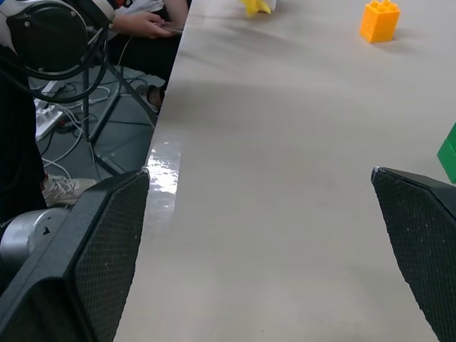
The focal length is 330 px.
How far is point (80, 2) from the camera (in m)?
0.289
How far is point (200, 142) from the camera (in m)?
0.278
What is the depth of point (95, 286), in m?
0.062
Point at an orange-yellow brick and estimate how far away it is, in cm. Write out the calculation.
Position in the image: (380, 14)
Endpoints: (363, 16), (396, 25)
Span in pixels = sqrt((396 - 363)**2 + (25 - 16)**2) = 34 px
Real span ~ 3.9 cm
Depth = focal length * real span / span in pixels = 330 * 3.9 / 34 = 37.9 cm
